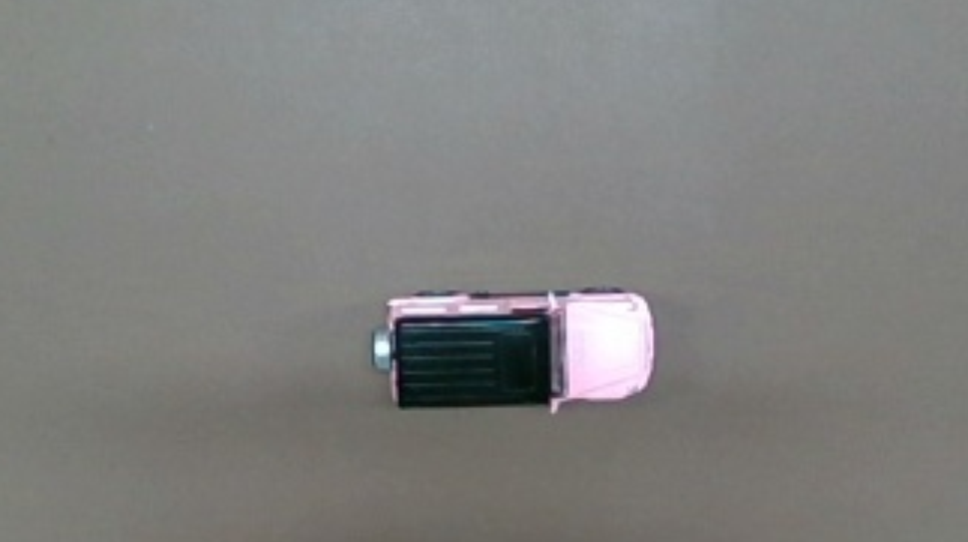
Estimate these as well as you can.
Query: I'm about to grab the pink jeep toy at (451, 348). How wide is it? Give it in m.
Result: 0.050m wide.
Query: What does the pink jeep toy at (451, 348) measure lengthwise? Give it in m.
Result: It's about 0.131m long.
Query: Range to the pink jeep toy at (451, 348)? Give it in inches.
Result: Roughly 20.9in from the viewpoint.
